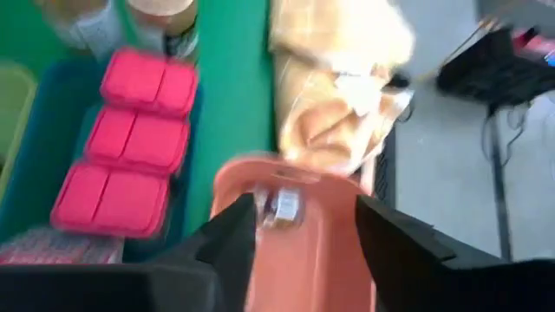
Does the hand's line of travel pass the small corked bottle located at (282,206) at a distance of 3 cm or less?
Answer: no
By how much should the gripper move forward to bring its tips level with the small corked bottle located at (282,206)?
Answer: 132 mm
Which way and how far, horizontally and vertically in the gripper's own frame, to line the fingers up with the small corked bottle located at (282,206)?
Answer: left 10 mm, then down 78 mm
